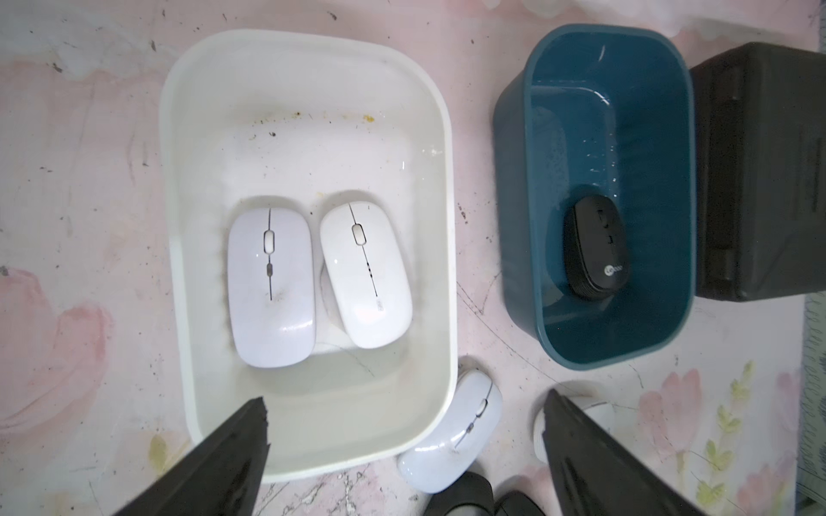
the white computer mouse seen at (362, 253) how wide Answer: ~2.2 in
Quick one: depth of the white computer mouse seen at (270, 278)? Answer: ~7.9 in
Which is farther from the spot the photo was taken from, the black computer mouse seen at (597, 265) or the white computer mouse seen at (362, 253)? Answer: the black computer mouse
